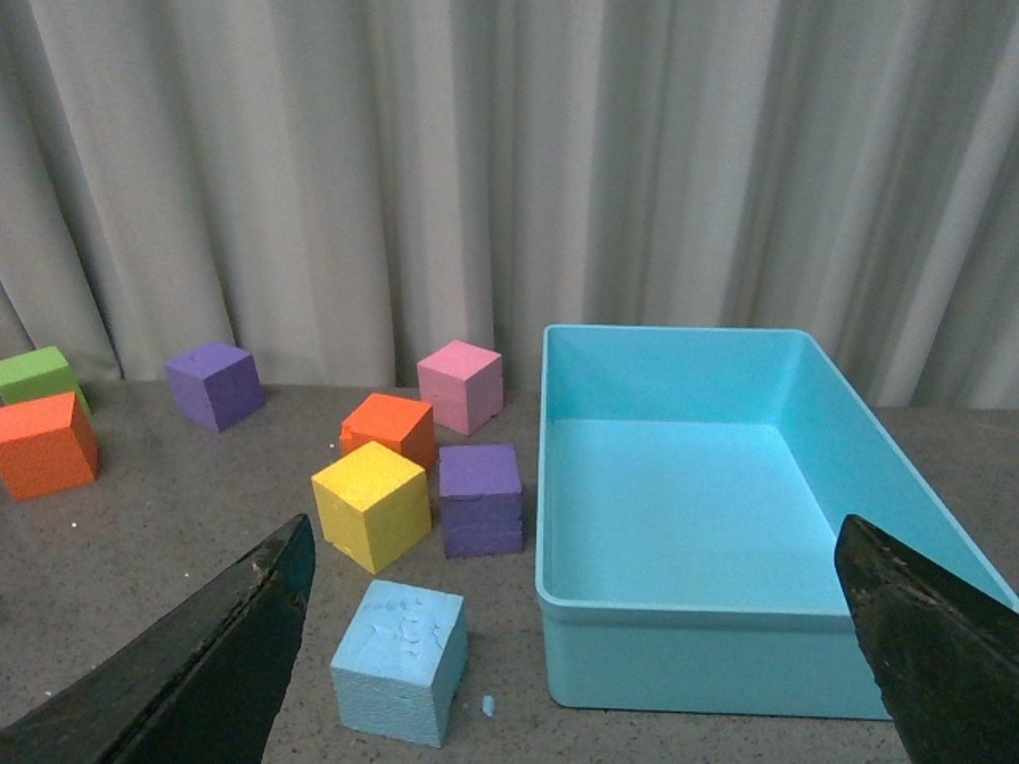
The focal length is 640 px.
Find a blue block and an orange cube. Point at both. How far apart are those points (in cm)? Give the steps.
Blue block: at (398, 664), depth: about 33.5 cm
Orange cube: at (48, 438), depth: about 52.2 cm
Gap in the image plane: about 34.2 cm
Depth gap = 52.2 - 33.5 = 18.7 cm
Total distance = sqrt(gap in the image plane^2 + depth gap^2) = sqrt(34.2^2 + 18.7^2) = 39.0 cm
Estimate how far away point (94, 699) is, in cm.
6.3
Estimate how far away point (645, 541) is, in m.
0.488
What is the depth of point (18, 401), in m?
0.602
